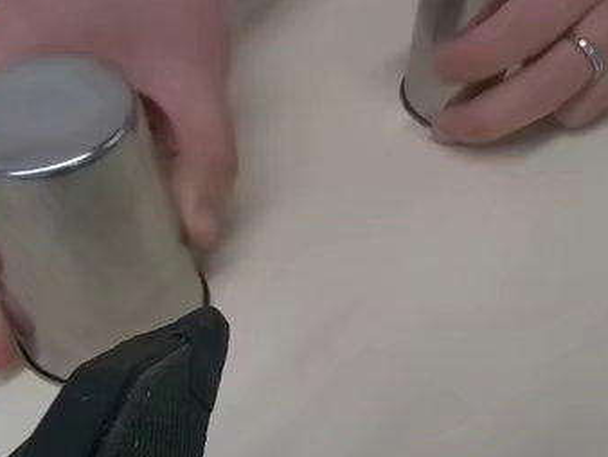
the surface at column 270, row 225 observed depth:
0.261 m
larger camera distance the surface at column 499, row 105 or the surface at column 186, row 270:
the surface at column 499, row 105
the surface at column 186, row 270–the surface at column 15, row 186 distance:
0.065 m
depth to the surface at column 249, row 227:
0.261 m
point-to-point distance the surface at column 270, row 225–the surface at column 249, row 227:
0.008 m
distance camera to the surface at column 499, row 83:
0.268 m
